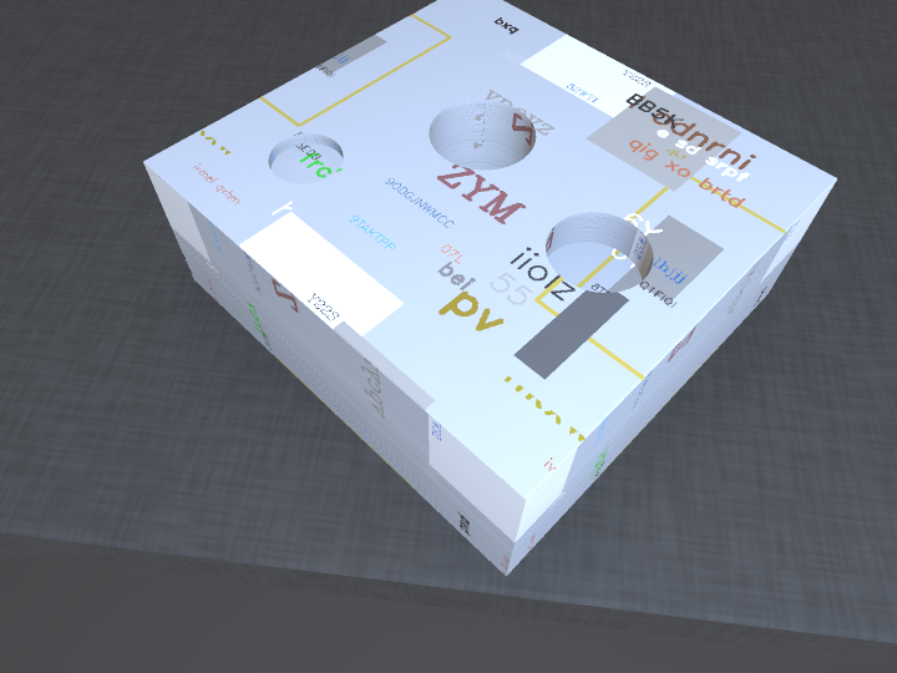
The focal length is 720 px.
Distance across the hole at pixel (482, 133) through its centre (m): 0.041
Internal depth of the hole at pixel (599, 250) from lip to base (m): 0.015
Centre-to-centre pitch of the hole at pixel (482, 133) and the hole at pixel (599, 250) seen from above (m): 0.071
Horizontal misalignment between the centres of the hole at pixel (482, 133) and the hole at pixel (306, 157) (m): 0.068
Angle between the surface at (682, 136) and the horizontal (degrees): 0
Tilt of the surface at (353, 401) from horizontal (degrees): 90
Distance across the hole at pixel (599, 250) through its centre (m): 0.036
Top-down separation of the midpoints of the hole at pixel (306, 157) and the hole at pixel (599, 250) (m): 0.113
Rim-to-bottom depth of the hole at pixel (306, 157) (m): 0.005
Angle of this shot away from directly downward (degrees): 35
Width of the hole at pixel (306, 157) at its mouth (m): 0.028
